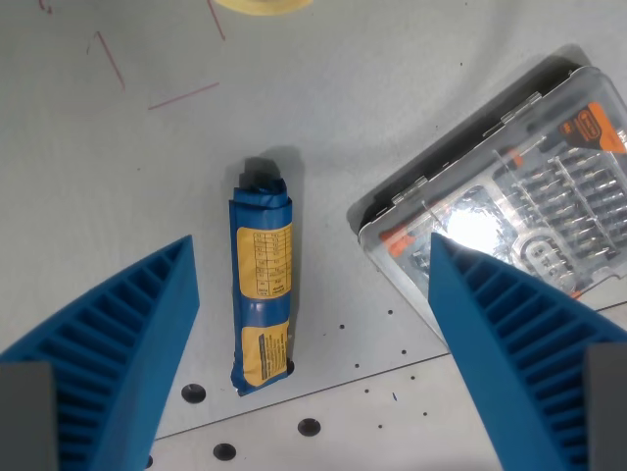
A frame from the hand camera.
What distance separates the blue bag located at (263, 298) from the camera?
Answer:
~37.9 cm
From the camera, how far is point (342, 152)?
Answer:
~36.9 cm
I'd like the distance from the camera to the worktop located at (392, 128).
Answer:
~36.3 cm
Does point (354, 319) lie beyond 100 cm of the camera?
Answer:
no
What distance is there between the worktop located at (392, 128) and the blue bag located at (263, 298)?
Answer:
~13.4 cm
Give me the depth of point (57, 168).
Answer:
~36.7 cm
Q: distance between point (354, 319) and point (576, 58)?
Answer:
~21.7 cm
